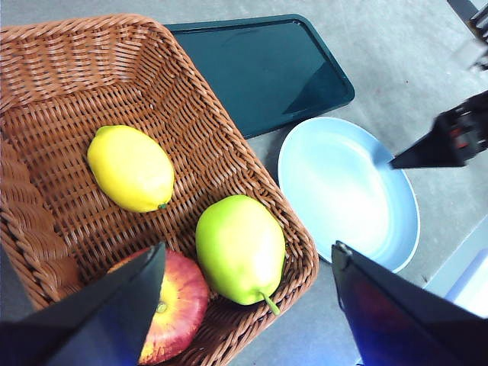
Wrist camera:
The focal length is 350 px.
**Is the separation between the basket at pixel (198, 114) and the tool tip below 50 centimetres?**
Yes

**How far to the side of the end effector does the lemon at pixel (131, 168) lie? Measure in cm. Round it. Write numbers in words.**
Nine centimetres to the left

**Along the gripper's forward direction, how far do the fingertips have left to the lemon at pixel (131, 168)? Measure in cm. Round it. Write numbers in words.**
Fourteen centimetres

